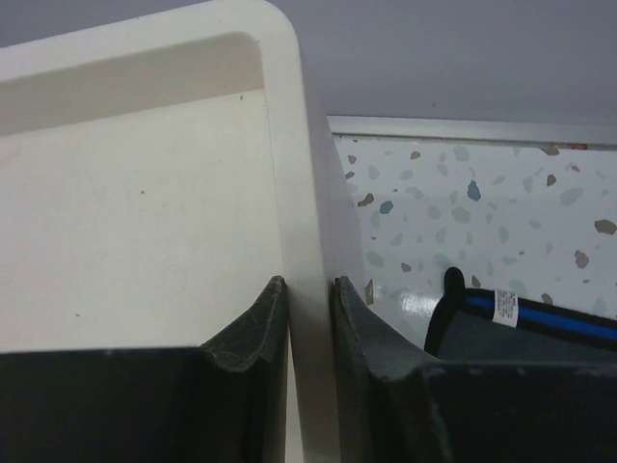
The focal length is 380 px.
the surface at (483, 41)–the surface at (60, 98) distance (meters): 0.365
the surface at (293, 338)–the surface at (307, 164) distance (meters): 0.065
the surface at (114, 229)–the surface at (215, 173) distance (meters): 0.054
the surface at (307, 164) z-depth (meters): 0.130
the surface at (60, 98) range from camera (meters): 0.165
the surface at (215, 173) z-depth (meters): 0.167
farther from lens, the surface at (114, 229) or the surface at (483, 41): surface at (483, 41)
